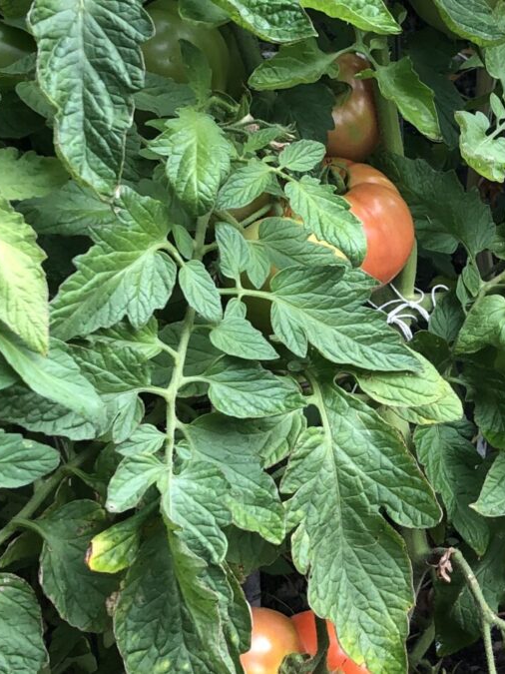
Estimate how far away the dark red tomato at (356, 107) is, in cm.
77.6
